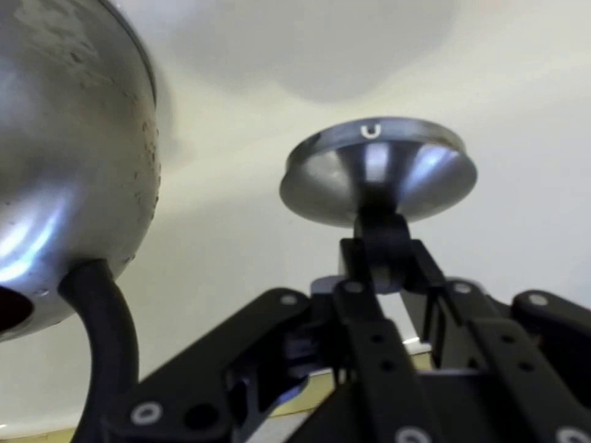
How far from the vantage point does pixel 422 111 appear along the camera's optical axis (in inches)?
12.65

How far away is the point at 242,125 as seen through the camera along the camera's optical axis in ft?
1.01

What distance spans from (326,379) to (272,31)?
0.762 ft

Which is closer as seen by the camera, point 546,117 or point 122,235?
point 122,235

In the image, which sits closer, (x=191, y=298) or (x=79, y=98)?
(x=79, y=98)

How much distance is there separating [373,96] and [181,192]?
0.16 m

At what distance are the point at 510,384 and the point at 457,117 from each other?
0.28 meters

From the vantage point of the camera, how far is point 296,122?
12.32 inches

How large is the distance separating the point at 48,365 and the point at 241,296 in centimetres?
15.6

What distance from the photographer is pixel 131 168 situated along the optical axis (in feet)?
0.67

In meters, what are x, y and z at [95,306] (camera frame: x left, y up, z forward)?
(0.081, -0.035, 0.183)

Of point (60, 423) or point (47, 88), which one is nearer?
point (47, 88)

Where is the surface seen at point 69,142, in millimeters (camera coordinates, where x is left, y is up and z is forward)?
(88, 31, 175)

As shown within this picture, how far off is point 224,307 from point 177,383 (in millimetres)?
242

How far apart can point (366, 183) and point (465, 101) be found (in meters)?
0.20

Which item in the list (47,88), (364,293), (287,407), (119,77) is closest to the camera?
(364,293)

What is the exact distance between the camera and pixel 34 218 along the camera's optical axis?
0.17 m

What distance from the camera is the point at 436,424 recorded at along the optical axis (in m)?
0.07

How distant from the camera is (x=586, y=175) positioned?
1.175ft

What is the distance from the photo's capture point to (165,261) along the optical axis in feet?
1.15

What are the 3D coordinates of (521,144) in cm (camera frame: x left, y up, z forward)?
(-17.9, 6.1, 35.8)

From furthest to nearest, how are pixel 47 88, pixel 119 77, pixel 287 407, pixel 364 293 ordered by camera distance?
pixel 287 407
pixel 119 77
pixel 47 88
pixel 364 293

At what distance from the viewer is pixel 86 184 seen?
0.18 meters
